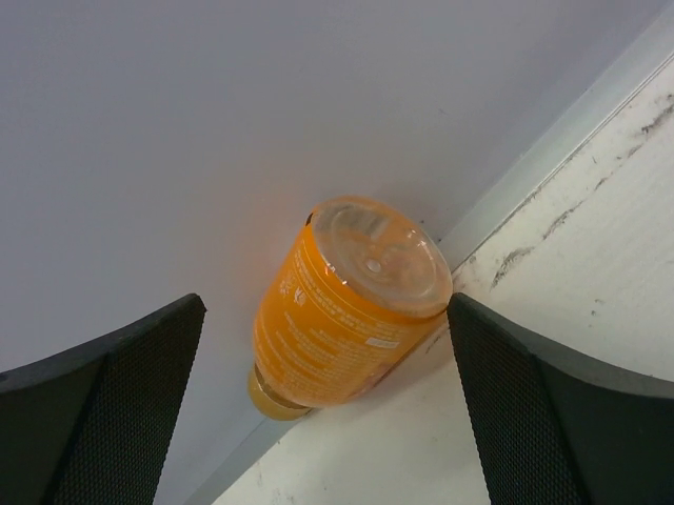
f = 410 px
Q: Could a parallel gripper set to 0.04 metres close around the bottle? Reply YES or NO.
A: NO
